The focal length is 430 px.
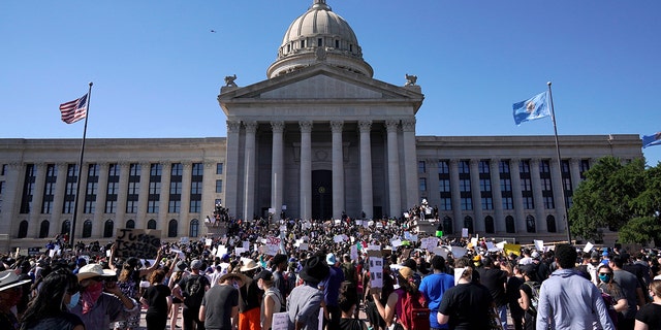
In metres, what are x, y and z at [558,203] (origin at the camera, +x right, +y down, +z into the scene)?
(32.52, 5.53, 61.88)

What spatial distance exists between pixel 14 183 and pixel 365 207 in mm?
48447

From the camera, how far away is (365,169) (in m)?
48.8

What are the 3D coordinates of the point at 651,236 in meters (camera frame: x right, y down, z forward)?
(29.84, 6.68, 40.31)

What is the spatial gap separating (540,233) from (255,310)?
60.3 meters

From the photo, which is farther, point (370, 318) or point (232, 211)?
point (232, 211)

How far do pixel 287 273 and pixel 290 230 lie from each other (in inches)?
1011

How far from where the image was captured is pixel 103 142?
199 ft

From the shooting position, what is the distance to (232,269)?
11180 millimetres

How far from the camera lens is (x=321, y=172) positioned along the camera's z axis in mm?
53781

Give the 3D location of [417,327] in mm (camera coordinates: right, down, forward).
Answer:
(1399, 2608, 6945)

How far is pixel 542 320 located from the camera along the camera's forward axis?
6.06 meters

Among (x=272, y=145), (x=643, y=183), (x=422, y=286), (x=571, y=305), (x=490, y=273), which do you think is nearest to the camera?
(x=571, y=305)

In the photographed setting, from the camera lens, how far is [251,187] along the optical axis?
4781 cm

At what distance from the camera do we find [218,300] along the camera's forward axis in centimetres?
775

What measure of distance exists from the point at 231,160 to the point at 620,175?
40.6 m

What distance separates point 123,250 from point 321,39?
204ft

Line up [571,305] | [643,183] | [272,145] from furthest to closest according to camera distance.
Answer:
[272,145] > [643,183] > [571,305]

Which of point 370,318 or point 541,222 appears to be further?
point 541,222

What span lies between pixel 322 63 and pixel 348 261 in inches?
1627

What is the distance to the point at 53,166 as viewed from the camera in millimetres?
61250

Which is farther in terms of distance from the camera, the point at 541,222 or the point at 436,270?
the point at 541,222

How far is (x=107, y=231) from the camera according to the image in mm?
59000
